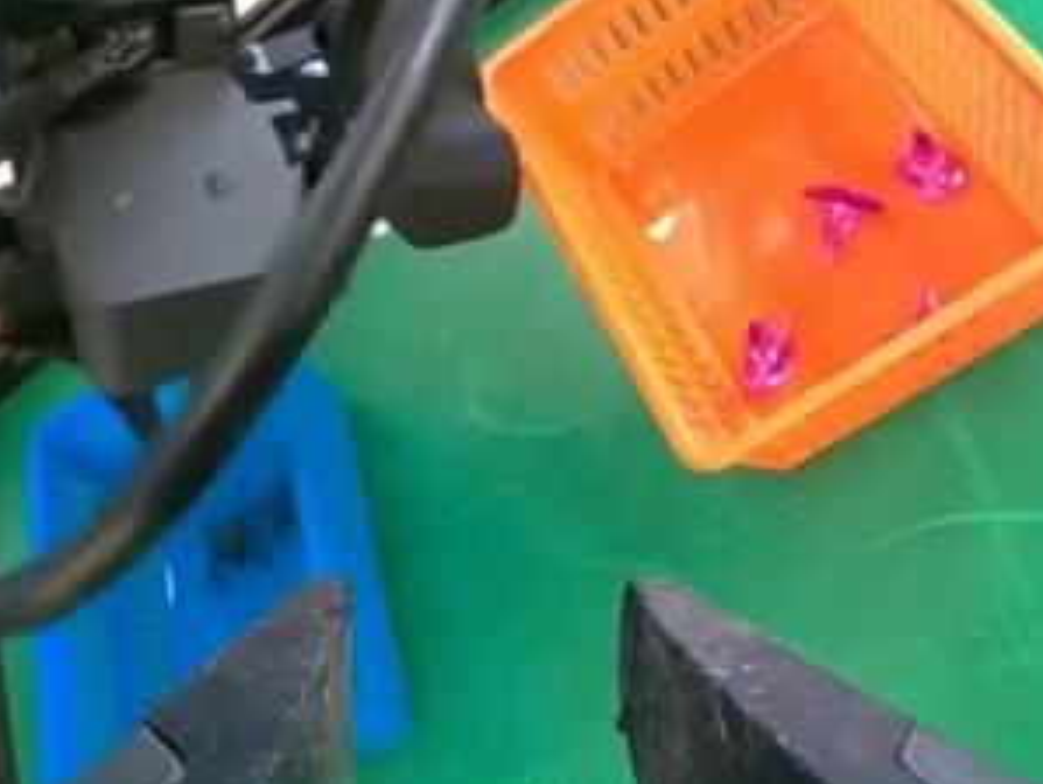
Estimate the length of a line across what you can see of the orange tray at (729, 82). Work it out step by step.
Physical span ≈ 11.2 cm
Opposite edges: (603, 319), (993, 12)
Span in the image = √((993 - 603)² + (319 - 12)²) = 496 px
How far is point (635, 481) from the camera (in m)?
0.336
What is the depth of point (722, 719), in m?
0.081
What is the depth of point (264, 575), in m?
0.398
